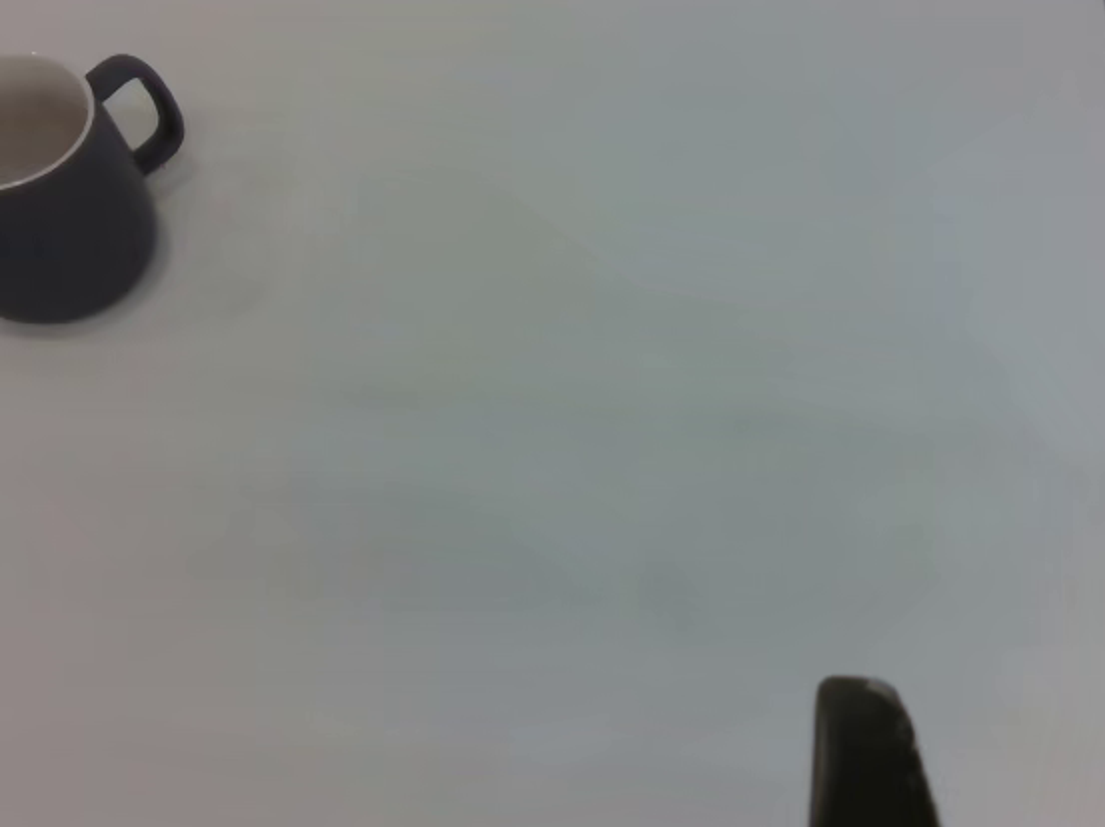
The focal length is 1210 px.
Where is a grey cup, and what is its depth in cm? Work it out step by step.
Pixel: (60, 210)
Edges: (92, 68), (92, 314)
Apparent span = 314 - 68 = 246 px
Physical span ~ 10.6 cm
Depth = focal length * physical span / apparent span = 1210 * 10.6 / 246 = 52.1 cm
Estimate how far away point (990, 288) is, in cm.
57.0
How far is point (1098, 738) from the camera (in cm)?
46.6
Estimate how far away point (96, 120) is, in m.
0.491
